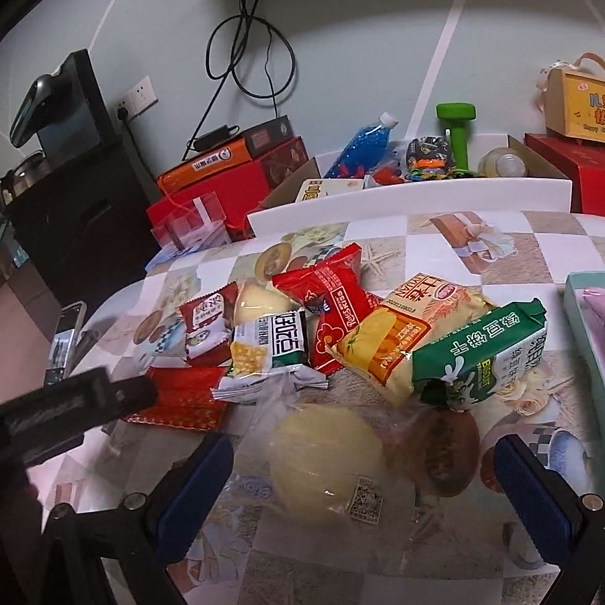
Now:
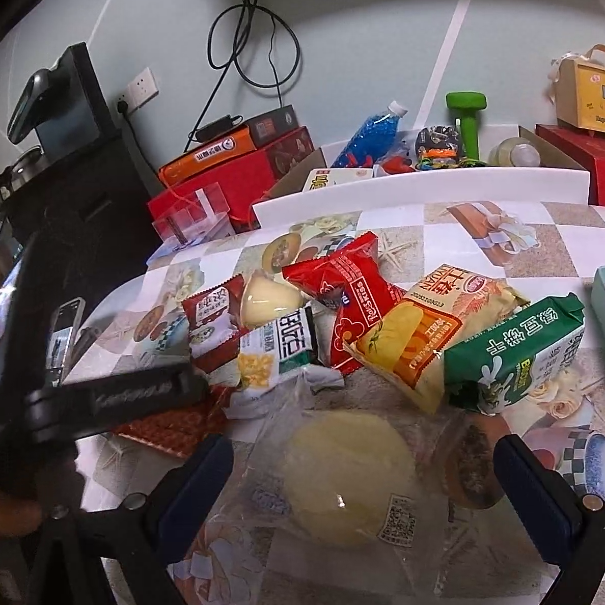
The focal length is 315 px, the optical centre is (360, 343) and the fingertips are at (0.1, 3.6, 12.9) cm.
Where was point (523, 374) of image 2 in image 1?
[485, 373]
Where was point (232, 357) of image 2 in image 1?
[226, 358]
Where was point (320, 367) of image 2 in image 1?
[307, 367]
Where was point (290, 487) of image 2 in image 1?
[274, 473]
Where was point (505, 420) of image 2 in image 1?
[473, 416]
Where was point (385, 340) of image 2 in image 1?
[361, 343]
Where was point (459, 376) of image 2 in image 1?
[423, 374]
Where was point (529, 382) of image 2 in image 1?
[494, 381]
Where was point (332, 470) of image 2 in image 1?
[310, 456]
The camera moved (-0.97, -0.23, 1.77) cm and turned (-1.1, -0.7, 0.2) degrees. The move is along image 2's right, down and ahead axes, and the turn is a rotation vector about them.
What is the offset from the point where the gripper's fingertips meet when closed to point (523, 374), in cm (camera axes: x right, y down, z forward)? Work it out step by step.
In image 1: (485, 373)
Lens distortion: too large to triangulate
Estimated depth ≈ 12.4 cm
Right of the camera ≈ 7.1 cm
Down from the camera ≈ 1.4 cm
From the fingertips = (right, down, depth) - fingertips = (7.1, 1.4, 12.4) - (0.1, 3.6, 12.9) = (7.0, -2.2, -0.5) cm
Is that point where the fingertips would close? no
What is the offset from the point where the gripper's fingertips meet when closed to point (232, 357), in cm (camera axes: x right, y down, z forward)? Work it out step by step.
In image 1: (226, 358)
Lens distortion: small
With the camera's turn undone = (226, 358) rotated by (1.1, 0.7, -0.2) degrees = (231, 352)
Disparity in y = 352 - 357 = -5 px, too small to triangulate
Estimated depth ≈ 21.7 cm
Right of the camera ≈ -9.3 cm
Down from the camera ≈ 1.0 cm
From the fingertips = (right, down, depth) - fingertips = (-9.3, 1.0, 21.7) - (0.1, 3.6, 12.9) = (-9.4, -2.6, 8.8) cm
Is that point where the fingertips would close? no
